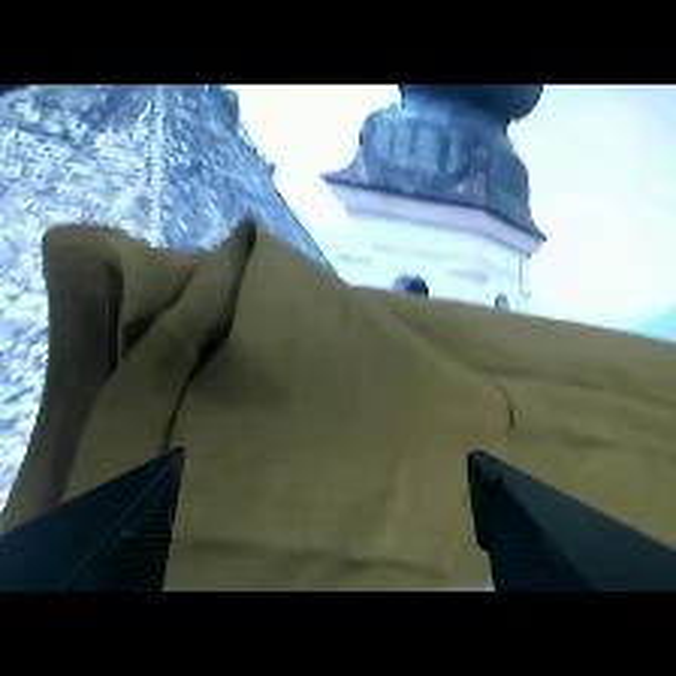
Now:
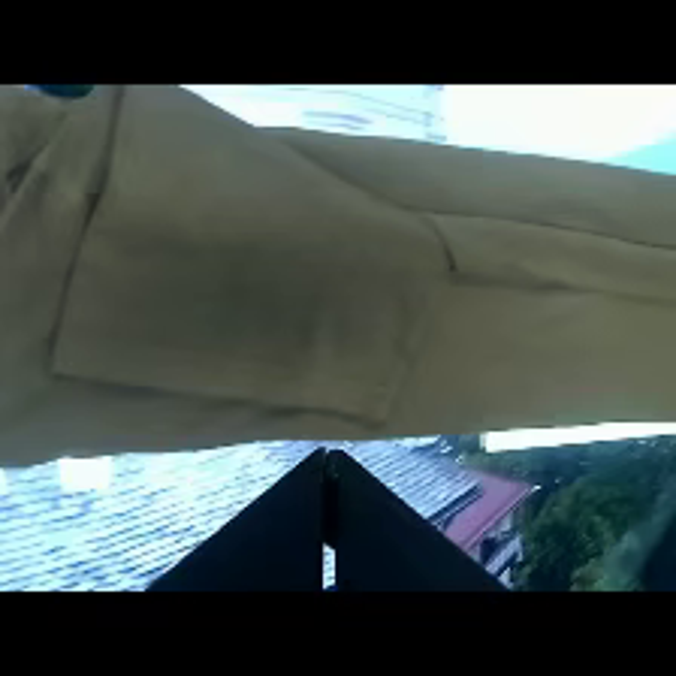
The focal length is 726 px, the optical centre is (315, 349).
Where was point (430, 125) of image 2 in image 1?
[490, 287]
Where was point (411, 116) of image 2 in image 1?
[476, 278]
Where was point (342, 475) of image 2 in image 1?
on the gripper
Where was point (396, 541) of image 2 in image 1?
on the gripper
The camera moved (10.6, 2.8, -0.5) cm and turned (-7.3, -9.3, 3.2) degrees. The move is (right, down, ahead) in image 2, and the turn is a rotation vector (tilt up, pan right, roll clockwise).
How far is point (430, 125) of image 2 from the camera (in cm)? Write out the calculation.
Same point in image 1: (490, 287)
Lens distortion: small
Without the rotation = (490, 287) rotated by (7.3, 9.3, -3.2) degrees = (619, 172)
Disparity in x = 619 - 430 = 189 px
Pixels from centre = 619 - 315 = 304 px
Depth = (focal length × move right - pixels from centre × move ahead) / disparity = (726 × 10.6 - 304 × (-0.5)) / 189 = (7695.6 - (-152)) / 189 = 7847.6 / 189 = 41.5 cm
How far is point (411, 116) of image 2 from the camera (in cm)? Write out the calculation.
Same point in image 1: (476, 278)
Lens distortion: small
Without the rotation = (476, 278) rotated by (7.3, 9.3, -3.2) degrees = (603, 163)
Disparity in x = 603 - 411 = 192 px
Pixels from centre = 603 - 315 = 288 px
Depth = (focal length × move right - pixels from centre × move ahead) / disparity = (726 × 10.6 - 288 × (-0.5)) / 192 = (7695.6 - (-144)) / 192 = 7839.6 / 192 = 40.8 cm
